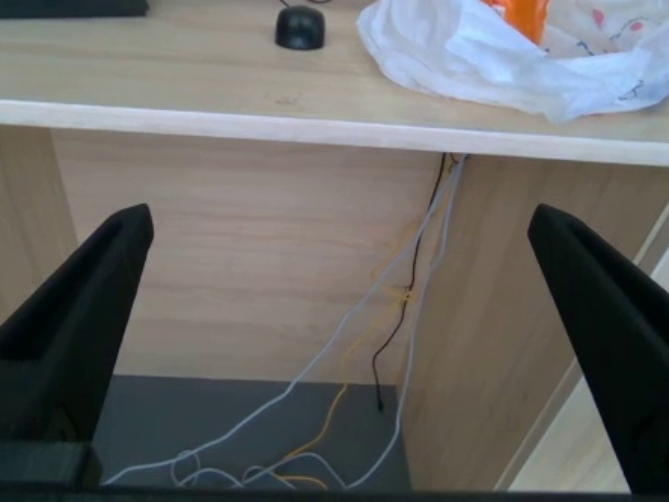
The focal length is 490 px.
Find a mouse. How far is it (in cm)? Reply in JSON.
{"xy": [300, 24], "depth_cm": 48.8}
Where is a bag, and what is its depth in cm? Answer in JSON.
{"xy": [451, 52], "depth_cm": 34.3}
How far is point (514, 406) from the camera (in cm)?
66.8
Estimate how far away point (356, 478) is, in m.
1.112
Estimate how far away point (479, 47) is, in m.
0.334
